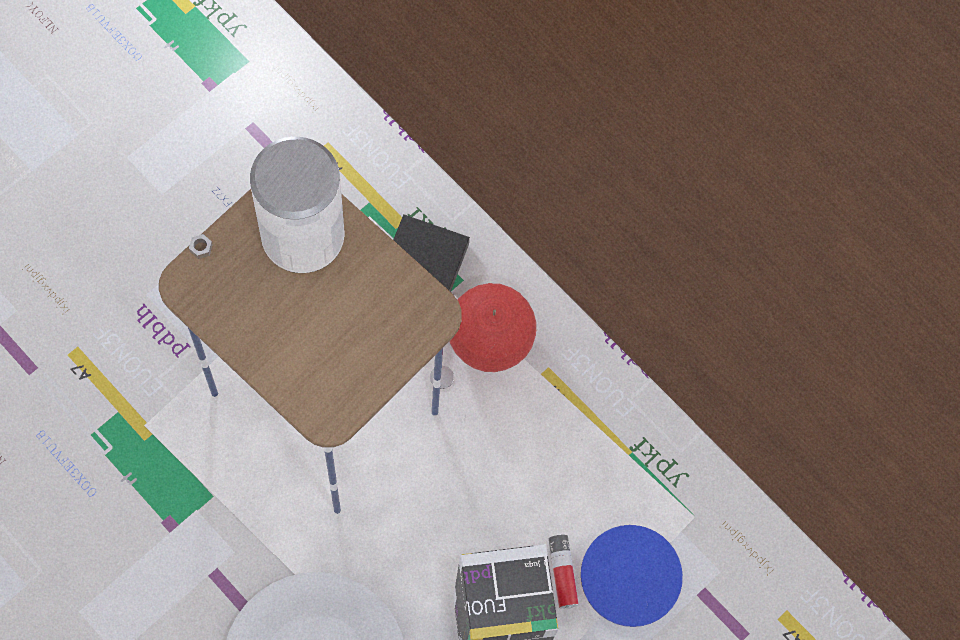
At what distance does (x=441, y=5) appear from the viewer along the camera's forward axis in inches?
104.93

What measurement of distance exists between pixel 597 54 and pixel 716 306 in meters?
0.427

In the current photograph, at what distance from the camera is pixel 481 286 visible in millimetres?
1659

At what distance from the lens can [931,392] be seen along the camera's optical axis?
8.207 ft

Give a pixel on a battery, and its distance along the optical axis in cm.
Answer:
[563,571], 162.1 cm

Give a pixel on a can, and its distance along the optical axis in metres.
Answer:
(298, 204), 1.297 metres

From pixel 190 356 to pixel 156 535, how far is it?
174 millimetres

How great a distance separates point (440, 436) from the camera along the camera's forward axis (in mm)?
1675

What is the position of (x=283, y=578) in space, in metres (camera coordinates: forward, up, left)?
(1.609, -0.234, 0.178)

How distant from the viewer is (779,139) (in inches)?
103.07

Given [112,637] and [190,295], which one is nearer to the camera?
[190,295]

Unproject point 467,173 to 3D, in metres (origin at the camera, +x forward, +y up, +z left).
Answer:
(2.579, 0.212, 0.018)

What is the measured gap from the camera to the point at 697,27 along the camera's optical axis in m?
2.672

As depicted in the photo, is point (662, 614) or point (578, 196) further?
point (578, 196)

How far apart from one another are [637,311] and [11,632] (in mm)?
1162

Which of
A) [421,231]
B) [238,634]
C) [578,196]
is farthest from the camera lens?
[578,196]

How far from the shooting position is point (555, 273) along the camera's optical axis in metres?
2.535

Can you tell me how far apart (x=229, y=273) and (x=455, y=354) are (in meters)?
0.350

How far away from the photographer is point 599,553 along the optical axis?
1642 millimetres
